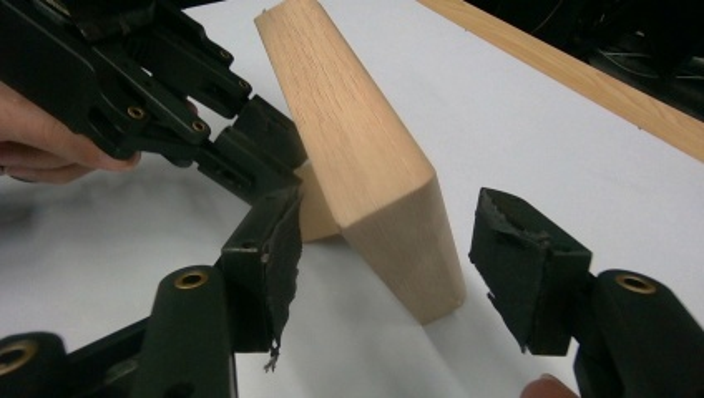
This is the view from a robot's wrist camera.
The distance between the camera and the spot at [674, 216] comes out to 24 cm.
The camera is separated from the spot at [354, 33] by 38 cm.
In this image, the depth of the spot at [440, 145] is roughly 28 cm.
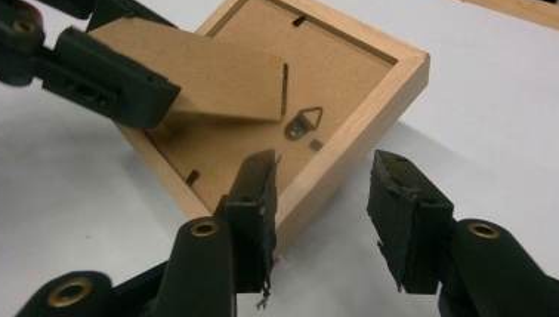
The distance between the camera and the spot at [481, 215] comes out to 16 cm.
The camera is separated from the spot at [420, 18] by 28 cm.
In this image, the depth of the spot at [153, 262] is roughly 16 cm.
